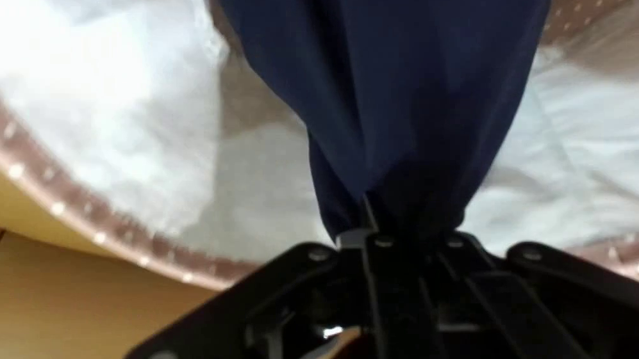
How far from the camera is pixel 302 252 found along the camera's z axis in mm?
120

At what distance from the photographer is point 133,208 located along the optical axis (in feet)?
0.805

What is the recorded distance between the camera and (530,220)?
295 mm

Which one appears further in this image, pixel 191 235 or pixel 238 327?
pixel 191 235

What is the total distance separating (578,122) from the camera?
0.310 metres

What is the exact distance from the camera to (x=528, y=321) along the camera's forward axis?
0.295 ft

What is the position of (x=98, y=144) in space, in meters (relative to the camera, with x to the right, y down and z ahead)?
(-0.110, -0.017, 0.231)

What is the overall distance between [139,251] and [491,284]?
18.7 centimetres

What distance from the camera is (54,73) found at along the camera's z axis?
0.694 feet

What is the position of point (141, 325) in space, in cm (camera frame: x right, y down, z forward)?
(-43.1, 35.4, 113.3)

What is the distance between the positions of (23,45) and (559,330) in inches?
8.74

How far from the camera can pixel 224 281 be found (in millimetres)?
256

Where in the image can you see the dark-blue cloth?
[402, 73]

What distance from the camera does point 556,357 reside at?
7.7 cm

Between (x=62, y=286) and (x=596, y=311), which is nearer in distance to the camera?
(x=596, y=311)

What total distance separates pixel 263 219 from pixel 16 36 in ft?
0.532

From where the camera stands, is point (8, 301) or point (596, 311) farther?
point (8, 301)

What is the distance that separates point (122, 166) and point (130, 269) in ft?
3.429
